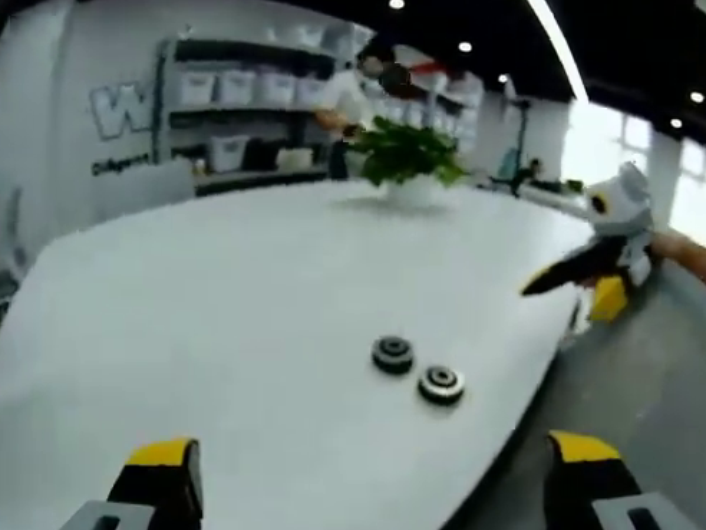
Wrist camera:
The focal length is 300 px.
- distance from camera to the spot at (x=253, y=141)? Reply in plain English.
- From the look of it, the spot at (x=253, y=141) is 224.2 cm from the camera.
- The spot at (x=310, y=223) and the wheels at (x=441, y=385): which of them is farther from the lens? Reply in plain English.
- Seen from the camera, of the spot at (x=310, y=223) and the wheels at (x=441, y=385) the further one is the spot at (x=310, y=223).
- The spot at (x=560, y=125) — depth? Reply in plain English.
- From the look of it, the spot at (x=560, y=125) is 379.4 cm from the camera.
